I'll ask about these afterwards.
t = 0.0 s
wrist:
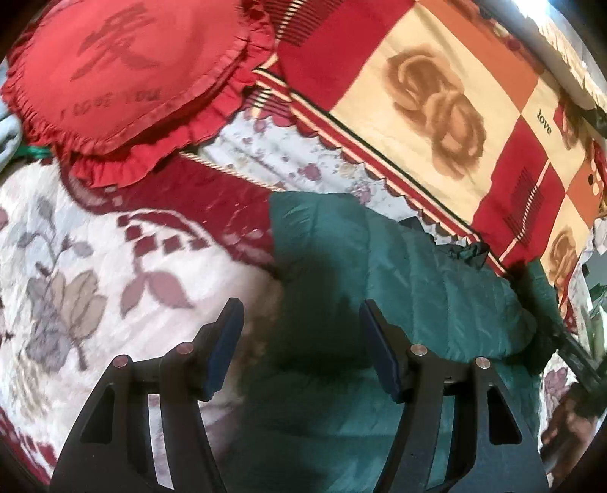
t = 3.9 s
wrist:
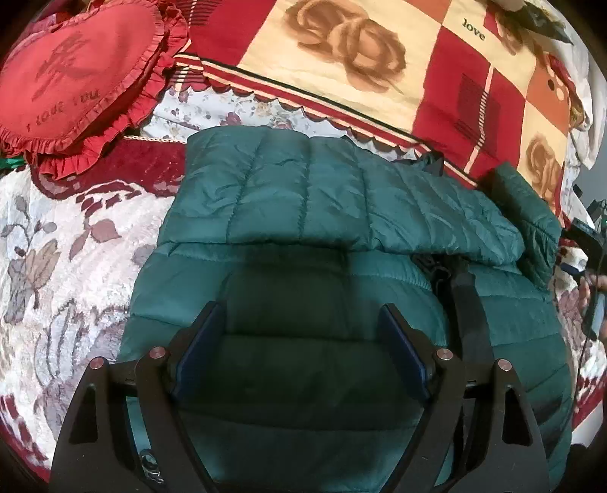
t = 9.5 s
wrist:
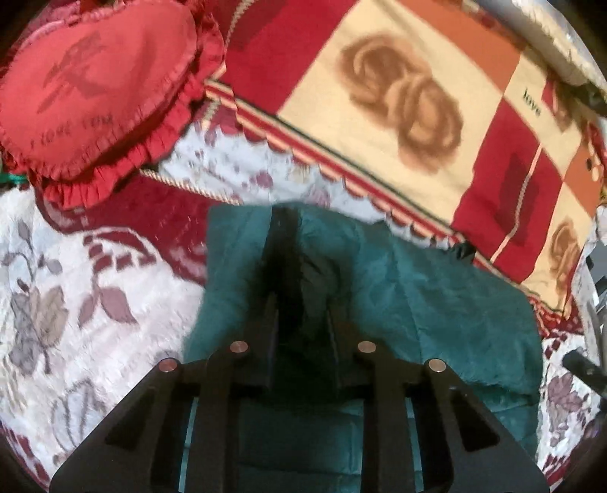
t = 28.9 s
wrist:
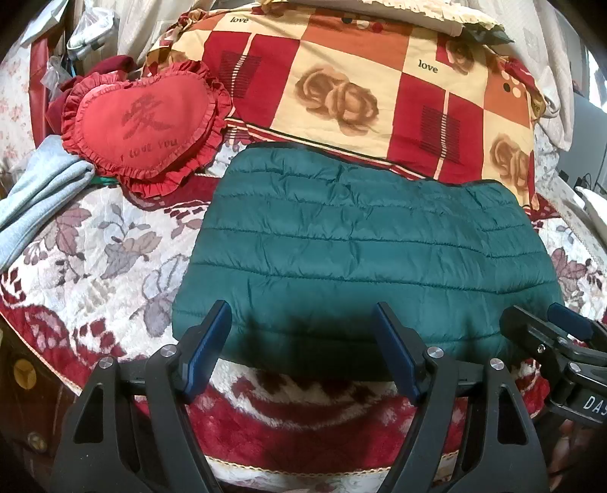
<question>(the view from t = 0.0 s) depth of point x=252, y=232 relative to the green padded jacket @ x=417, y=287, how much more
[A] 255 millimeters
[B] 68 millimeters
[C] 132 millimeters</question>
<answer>B</answer>
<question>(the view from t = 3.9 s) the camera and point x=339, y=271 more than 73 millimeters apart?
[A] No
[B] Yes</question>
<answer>B</answer>
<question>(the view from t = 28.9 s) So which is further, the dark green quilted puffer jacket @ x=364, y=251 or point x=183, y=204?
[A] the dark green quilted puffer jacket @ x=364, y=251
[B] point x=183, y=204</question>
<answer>B</answer>
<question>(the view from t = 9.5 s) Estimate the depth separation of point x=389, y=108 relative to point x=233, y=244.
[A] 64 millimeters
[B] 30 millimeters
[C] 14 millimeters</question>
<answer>A</answer>
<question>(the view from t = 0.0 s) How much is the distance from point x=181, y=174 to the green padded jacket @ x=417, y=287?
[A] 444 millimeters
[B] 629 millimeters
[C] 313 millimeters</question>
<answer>C</answer>
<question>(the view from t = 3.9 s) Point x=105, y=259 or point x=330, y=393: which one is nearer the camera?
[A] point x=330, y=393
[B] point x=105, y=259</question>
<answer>A</answer>
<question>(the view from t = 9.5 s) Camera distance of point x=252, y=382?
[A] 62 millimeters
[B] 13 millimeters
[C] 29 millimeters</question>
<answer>A</answer>
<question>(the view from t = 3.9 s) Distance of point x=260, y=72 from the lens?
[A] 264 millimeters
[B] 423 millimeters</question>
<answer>A</answer>
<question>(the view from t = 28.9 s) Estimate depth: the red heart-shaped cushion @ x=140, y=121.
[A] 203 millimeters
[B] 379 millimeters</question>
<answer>B</answer>
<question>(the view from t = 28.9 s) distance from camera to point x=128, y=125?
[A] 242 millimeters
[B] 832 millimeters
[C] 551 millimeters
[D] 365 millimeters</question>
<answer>D</answer>
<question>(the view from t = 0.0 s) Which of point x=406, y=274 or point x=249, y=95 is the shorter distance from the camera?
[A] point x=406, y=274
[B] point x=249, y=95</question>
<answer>A</answer>
